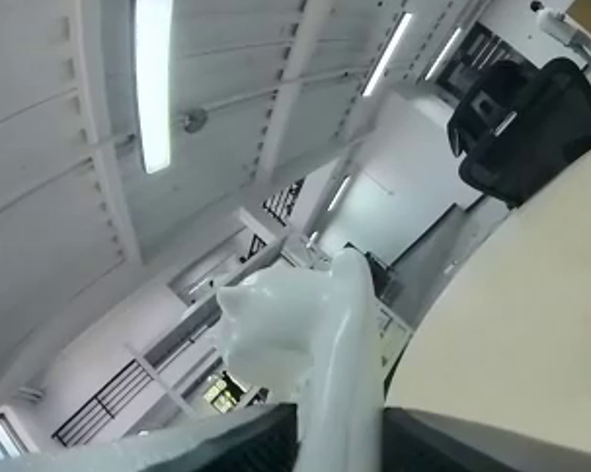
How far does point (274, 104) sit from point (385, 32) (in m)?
1.77

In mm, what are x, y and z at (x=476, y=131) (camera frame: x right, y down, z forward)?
(508, -311, 733)

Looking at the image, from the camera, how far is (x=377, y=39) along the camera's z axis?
10.187 feet

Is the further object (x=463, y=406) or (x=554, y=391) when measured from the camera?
(x=463, y=406)

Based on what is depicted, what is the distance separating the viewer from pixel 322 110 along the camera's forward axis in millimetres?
3426

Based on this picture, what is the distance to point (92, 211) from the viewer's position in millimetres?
1902

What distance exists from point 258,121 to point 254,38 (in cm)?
85.0

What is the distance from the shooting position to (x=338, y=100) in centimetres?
353.5

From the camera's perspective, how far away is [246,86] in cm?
227.0

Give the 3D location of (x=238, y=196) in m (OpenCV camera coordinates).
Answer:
(-0.615, -0.436, 3.218)

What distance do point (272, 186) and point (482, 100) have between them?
2.91 metres

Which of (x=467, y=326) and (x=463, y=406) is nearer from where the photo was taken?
(x=463, y=406)

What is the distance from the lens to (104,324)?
19.612 ft

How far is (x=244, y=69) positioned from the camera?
2120 mm

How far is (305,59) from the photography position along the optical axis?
231.7 cm

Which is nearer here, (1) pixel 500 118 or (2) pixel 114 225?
(1) pixel 500 118

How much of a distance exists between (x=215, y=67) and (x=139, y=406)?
6527mm
